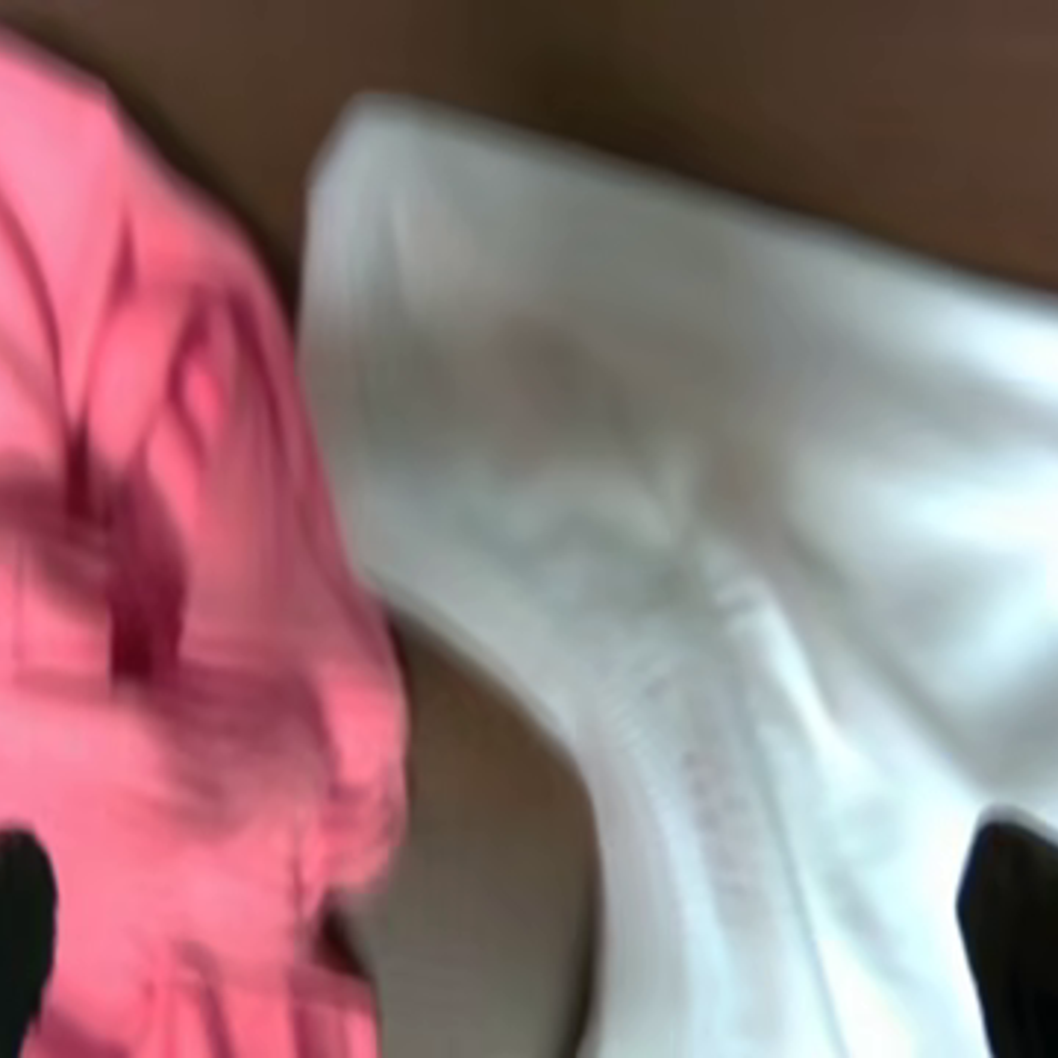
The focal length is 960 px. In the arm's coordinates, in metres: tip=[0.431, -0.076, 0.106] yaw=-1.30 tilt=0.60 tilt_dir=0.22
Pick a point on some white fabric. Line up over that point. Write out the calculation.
White fabric: at (903, 542)
Going straight down, the gripper lands at: (466, 759)
Error right in the picture: about 0.097 m
Error up in the picture: about 0.048 m
Picture right, in the arm's axes = (cos(yaw), sin(yaw)) = (cos(-1.30), sin(-1.30)) = (0.267, -0.964)
Picture up, in the arm's axes = (-sin(yaw), cos(yaw)) = (0.964, 0.267)
Move = error right * picture right + error up * picture up = 0.097 * (0.267, -0.964) + 0.048 * (0.964, 0.267) = (0.072, -0.081) m
Target = tip + move = (0.431, -0.076) + (0.072, -0.081) = (0.503, -0.157) m
Distance to move = sqrt(0.072^2 + (-0.081)^2) = 0.108 m
Lined up already (within 0.02 m)? 0.108 >= 0.02, so no
